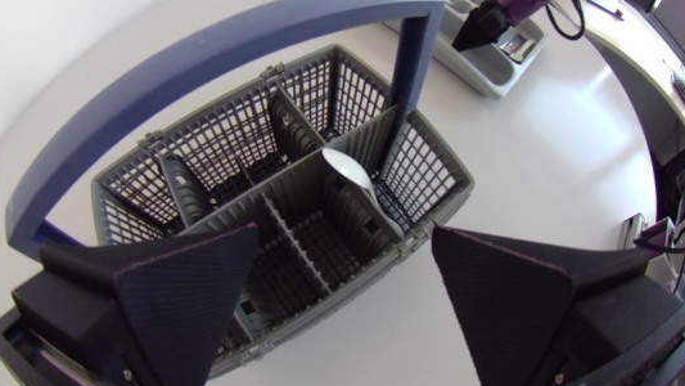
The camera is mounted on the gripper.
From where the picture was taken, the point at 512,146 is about 33cm away.
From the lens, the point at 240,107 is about 20cm away.
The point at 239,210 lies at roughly 17cm from the camera.
